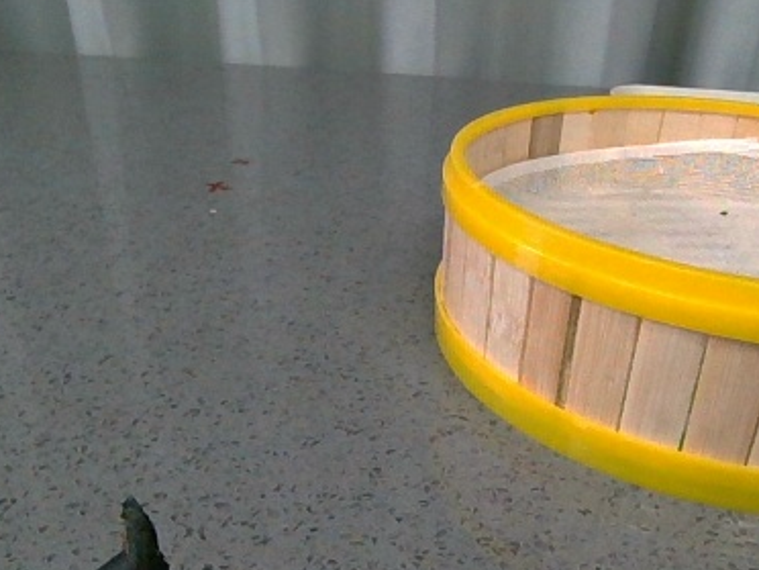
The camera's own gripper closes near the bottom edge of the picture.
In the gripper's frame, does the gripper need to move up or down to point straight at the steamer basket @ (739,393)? Down.
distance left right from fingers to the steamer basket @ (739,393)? 0.073 m right.
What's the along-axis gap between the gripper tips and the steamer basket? 0.107 m.
